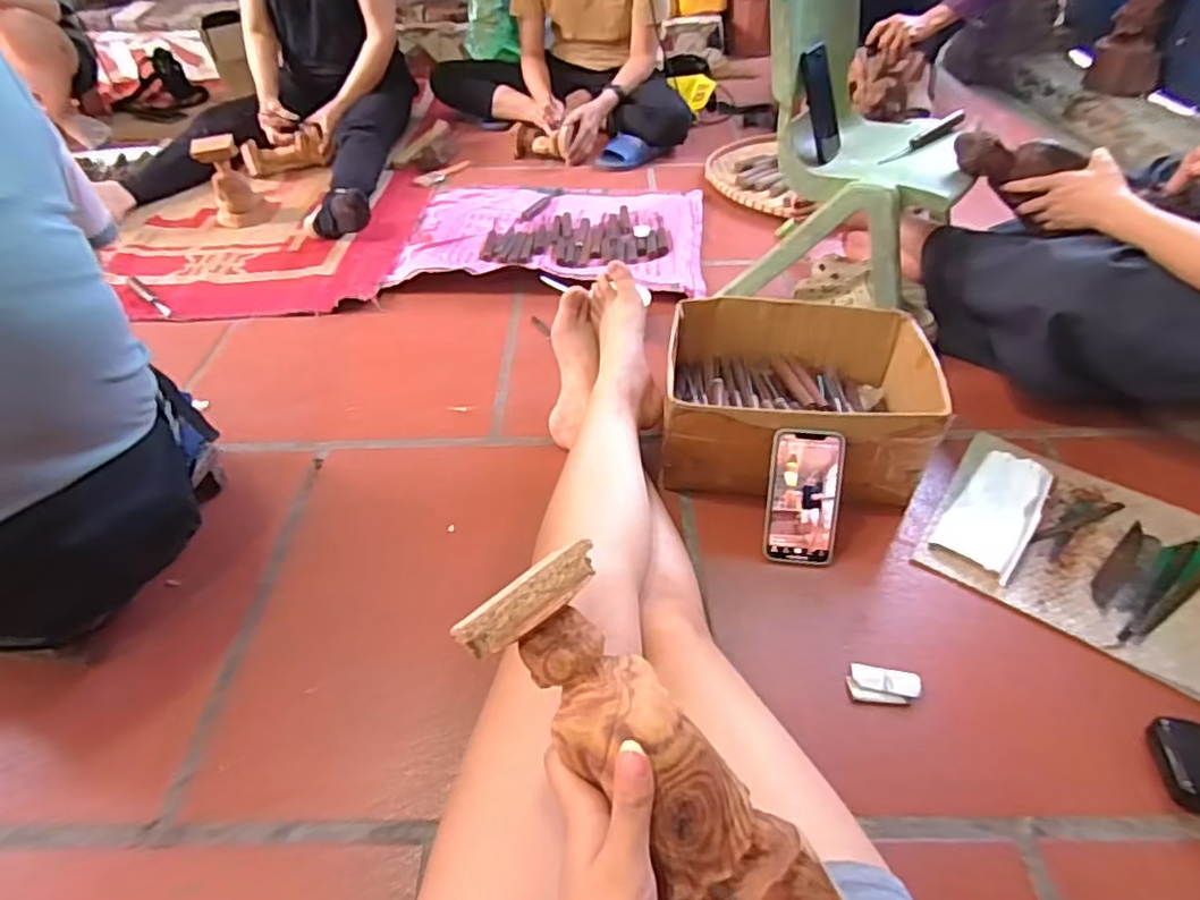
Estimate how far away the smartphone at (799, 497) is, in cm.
78.1
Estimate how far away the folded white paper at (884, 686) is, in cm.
68.3
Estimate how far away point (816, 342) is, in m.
0.819
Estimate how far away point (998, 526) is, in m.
0.823
